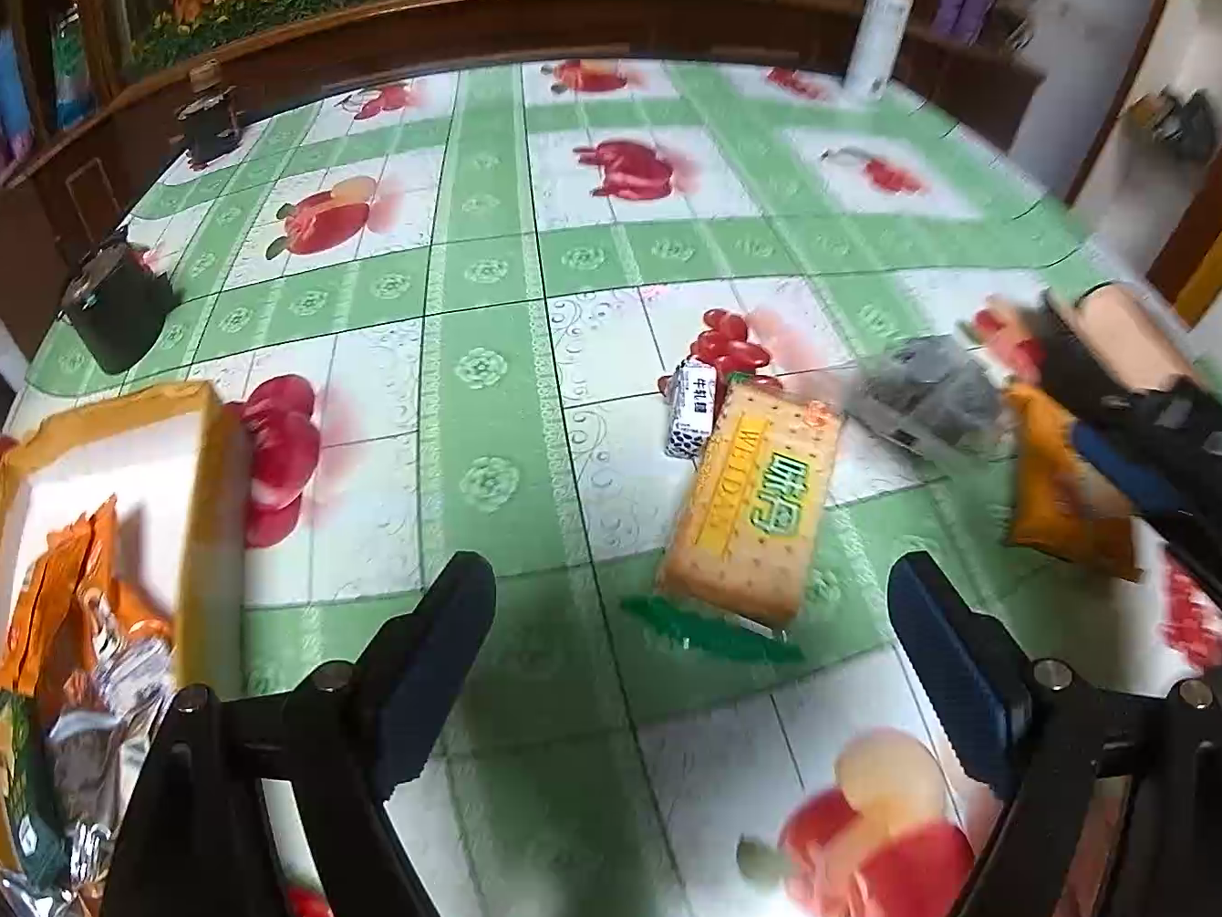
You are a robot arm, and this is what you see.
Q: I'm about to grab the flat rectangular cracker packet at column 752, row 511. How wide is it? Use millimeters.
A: Maybe 48 mm.
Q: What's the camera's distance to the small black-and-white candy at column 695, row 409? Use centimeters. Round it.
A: 21 cm.
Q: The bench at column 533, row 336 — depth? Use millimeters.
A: 250 mm, roughly.
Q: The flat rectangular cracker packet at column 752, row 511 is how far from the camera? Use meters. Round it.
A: The depth is 0.19 m.
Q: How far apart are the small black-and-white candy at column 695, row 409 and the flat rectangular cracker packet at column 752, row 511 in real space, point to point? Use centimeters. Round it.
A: About 5 cm.
